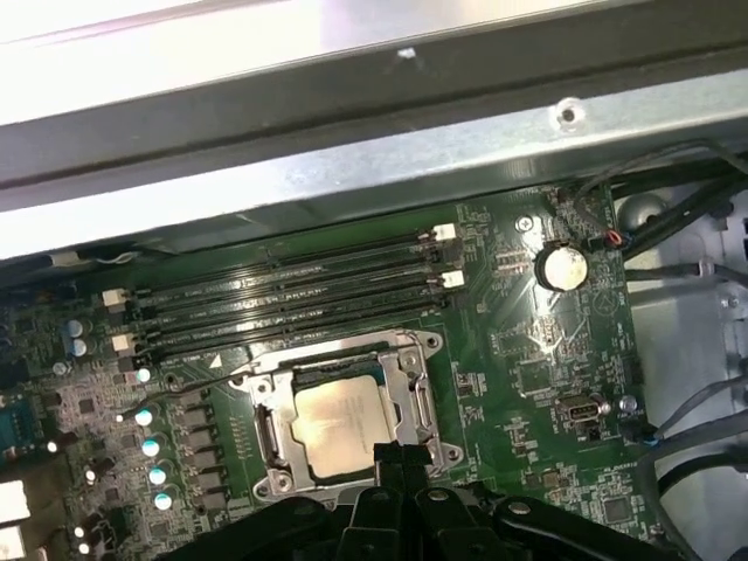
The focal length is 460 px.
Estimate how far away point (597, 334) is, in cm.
22.3
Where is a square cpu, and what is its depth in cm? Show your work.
Location: (338, 426)
Endpoints: (293, 437), (386, 418)
Apparent span = sqrt((386 - 293)**2 + (437 - 418)**2) = 95 px
True span ~ 4.5 cm
Distance from the camera = focal length * true span / apparent span = 460 * 4.5 / 95 = 21.8 cm
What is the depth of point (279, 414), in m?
0.217
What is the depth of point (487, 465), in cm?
22.7
